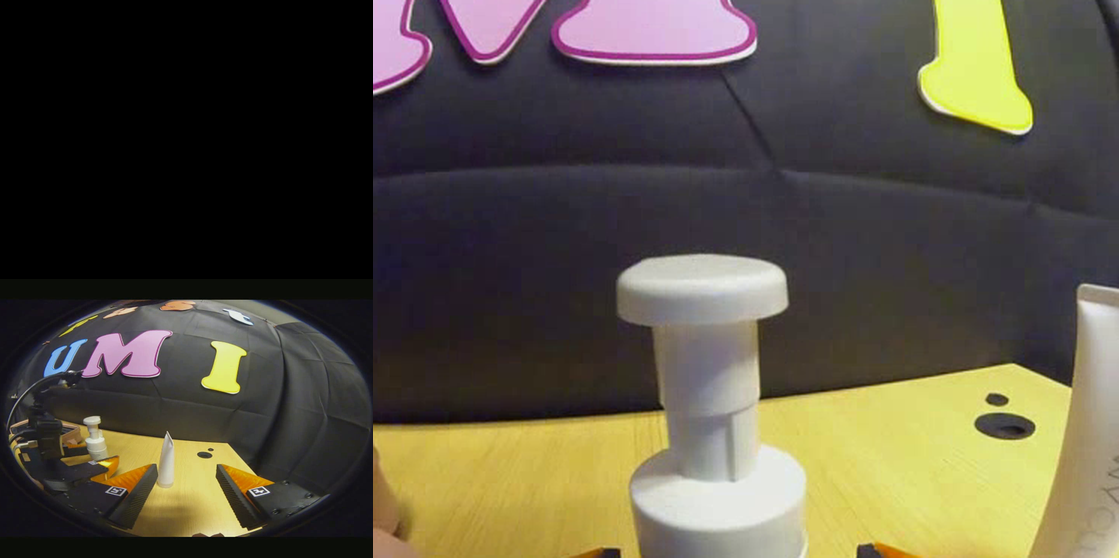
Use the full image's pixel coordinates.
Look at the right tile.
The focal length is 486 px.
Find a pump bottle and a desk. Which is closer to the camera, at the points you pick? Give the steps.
Pump bottle: at (717, 508), depth ≈ 10.0 cm
Desk: at (857, 462), depth ≈ 35.1 cm
Comparison: 10.0 < 35.1
Closer to the camera: pump bottle
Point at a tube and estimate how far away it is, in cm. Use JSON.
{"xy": [1116, 448], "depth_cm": 13.5}
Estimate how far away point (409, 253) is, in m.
0.306
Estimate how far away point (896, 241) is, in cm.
42.8
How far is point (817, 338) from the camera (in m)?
0.459
